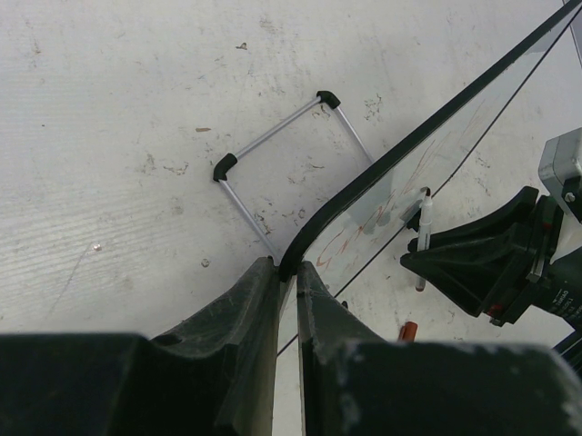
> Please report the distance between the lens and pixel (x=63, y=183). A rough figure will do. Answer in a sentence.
Pixel (x=63, y=183) has a depth from the camera of 27 cm.
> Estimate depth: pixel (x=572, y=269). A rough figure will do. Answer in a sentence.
Pixel (x=572, y=269) appears at a camera distance of 27 cm.
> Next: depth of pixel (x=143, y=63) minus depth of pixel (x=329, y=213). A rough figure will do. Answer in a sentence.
Along the optical axis, pixel (x=143, y=63) lies beyond pixel (x=329, y=213) by 18 cm.
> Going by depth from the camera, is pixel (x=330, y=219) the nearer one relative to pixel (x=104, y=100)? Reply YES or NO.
YES.
